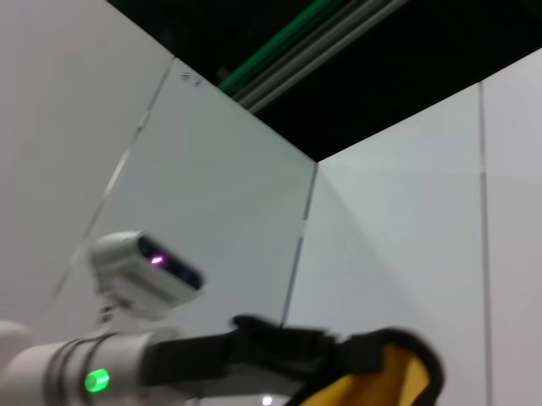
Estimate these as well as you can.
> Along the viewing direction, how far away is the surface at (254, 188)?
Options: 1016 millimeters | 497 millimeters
1016 millimeters
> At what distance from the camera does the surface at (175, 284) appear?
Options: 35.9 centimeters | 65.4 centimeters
35.9 centimeters
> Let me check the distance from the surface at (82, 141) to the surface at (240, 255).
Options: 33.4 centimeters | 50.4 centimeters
33.4 centimeters
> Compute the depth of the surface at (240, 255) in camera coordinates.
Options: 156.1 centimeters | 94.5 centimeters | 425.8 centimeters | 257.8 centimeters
94.5 centimeters
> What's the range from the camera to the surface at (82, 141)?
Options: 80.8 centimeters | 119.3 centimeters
80.8 centimeters
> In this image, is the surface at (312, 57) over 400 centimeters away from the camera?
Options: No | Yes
No
